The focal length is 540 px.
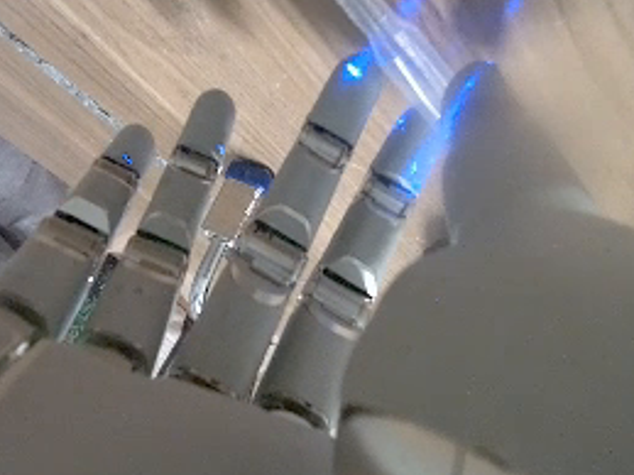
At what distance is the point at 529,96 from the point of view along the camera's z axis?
15.5 centimetres

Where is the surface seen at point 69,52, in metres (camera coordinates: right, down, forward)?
(-0.125, -0.086, 0.259)

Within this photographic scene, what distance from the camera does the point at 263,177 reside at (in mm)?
271

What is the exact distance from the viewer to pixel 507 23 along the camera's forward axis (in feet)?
0.45

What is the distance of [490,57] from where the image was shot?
0.15 meters

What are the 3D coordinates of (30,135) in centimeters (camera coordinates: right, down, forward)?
(-25.0, -8.1, 44.1)

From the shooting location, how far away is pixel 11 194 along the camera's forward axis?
1.698 feet

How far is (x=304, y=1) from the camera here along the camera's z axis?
159mm

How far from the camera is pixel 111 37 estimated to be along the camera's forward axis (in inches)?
8.94

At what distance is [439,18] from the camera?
0.14 m

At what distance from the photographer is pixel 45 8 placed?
0.23 metres

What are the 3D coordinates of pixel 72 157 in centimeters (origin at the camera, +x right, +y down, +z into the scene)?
(-21.2, -6.3, 44.2)
